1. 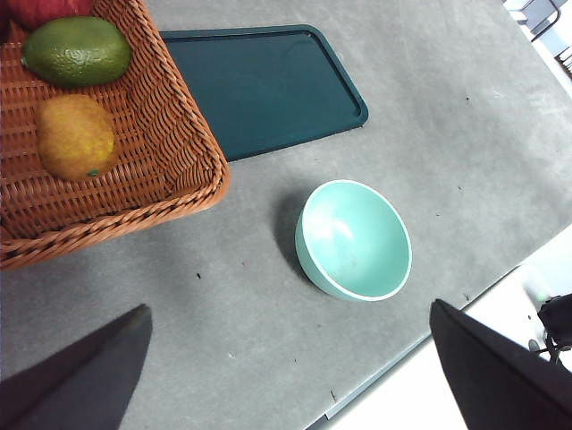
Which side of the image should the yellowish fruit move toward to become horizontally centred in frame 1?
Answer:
right
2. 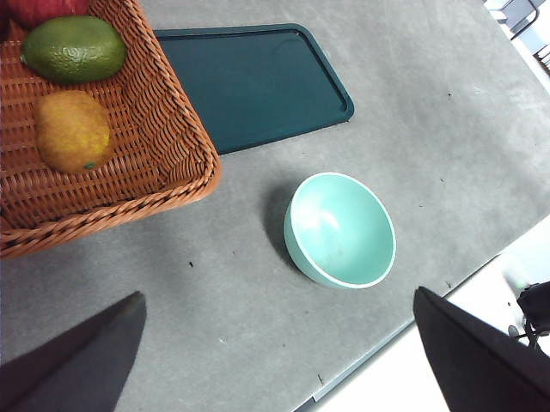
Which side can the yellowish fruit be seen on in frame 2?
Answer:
left
